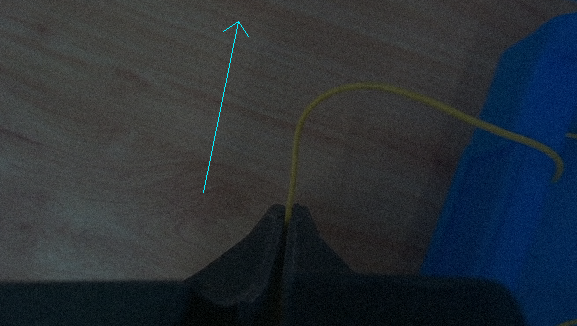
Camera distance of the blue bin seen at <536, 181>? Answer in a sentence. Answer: The distance between the lens and the blue bin seen at <536, 181> is 110 millimetres.
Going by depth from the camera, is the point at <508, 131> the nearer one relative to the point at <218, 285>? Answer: No
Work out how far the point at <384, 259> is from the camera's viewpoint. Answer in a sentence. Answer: In this image, the depth of the point at <384, 259> is roughly 163 millimetres.
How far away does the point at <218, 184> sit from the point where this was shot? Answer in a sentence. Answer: In camera coordinates, the point at <218, 184> has a depth of 167 millimetres.
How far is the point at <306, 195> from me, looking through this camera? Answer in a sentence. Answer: The point at <306, 195> appears at a camera distance of 166 millimetres.
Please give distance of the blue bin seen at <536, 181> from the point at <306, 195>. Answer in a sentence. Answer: Going straight from the blue bin seen at <536, 181> to the point at <306, 195> covers 87 millimetres.
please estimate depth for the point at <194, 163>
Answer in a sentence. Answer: From the lens, the point at <194, 163> is about 168 millimetres away.
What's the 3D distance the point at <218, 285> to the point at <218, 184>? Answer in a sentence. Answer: In the real scene, the point at <218, 285> and the point at <218, 184> are separated by 97 millimetres, point to point.
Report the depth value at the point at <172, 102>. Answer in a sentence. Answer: Seen from the camera, the point at <172, 102> lies at a depth of 170 millimetres.
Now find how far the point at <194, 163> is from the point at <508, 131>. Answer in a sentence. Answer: Between the point at <508, 131> and the point at <194, 163>, the distance is 122 millimetres.
